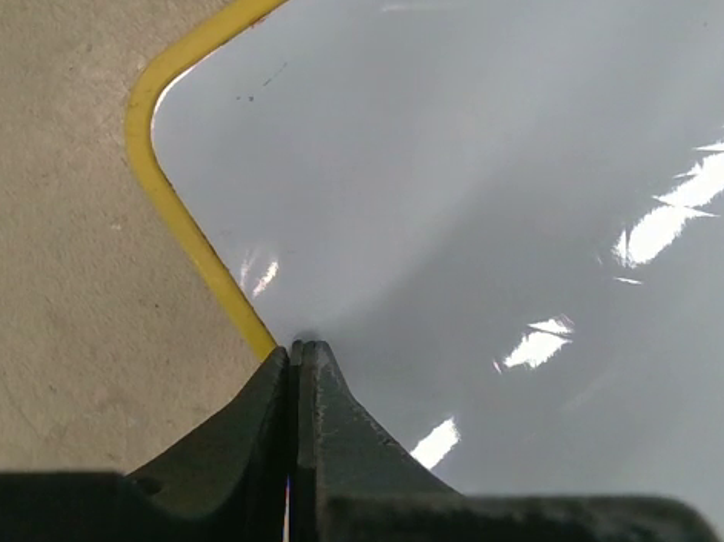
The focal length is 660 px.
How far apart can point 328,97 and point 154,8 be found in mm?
41

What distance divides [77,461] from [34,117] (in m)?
0.088

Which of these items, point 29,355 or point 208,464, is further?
point 29,355

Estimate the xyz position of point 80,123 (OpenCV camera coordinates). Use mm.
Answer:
(-63, -33, 143)

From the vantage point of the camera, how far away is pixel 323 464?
82mm

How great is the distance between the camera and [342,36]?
0.133m

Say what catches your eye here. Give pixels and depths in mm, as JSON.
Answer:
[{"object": "board", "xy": [598, 178], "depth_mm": 138}]

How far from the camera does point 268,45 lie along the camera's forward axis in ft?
0.443

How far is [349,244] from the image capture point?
14.7 cm

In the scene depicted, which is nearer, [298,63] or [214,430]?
[214,430]

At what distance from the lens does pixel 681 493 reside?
16.0cm

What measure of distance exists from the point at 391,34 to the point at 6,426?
137mm

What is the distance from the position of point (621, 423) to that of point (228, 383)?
0.093m

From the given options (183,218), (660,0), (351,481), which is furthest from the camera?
(183,218)

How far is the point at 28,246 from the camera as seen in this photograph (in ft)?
0.503

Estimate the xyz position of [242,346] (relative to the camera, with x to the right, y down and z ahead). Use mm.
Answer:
(-29, 18, 157)

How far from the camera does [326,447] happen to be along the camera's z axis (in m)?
0.088

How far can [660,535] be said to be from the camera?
0.108 feet
